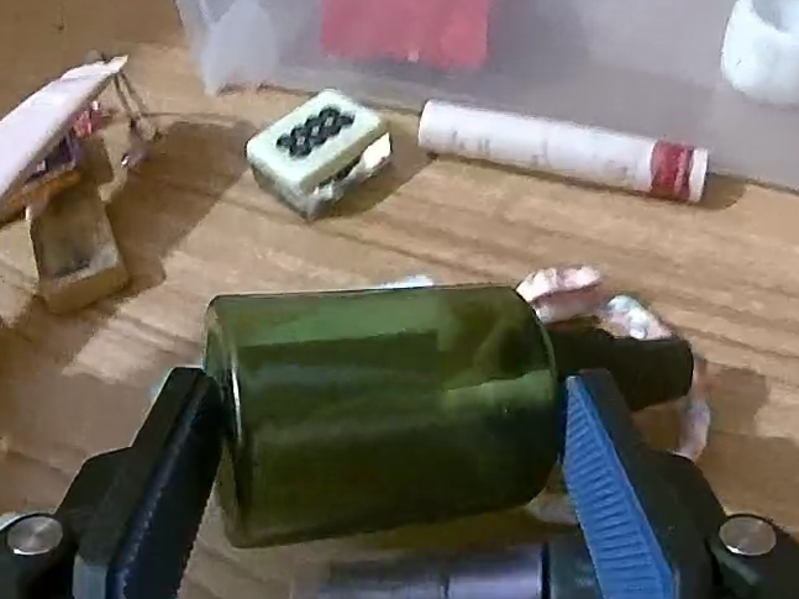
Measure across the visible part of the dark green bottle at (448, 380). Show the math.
True size ≈ 3.9 cm
Edges: (443, 286), (457, 522)
Size in pixels = √((457 − 443)² + (522 − 286)²) = 236 px
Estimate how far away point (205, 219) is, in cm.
21.9
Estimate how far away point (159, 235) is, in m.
0.216
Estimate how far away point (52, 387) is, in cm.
18.1
